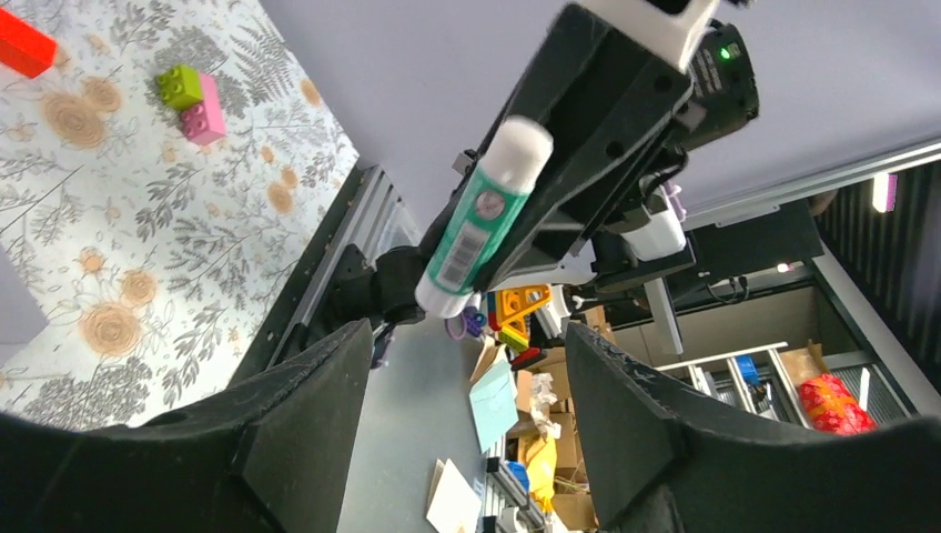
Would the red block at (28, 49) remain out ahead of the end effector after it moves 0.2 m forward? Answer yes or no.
Yes
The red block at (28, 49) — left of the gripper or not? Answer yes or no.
Yes
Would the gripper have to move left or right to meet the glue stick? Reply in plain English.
Pretty sure it's right.
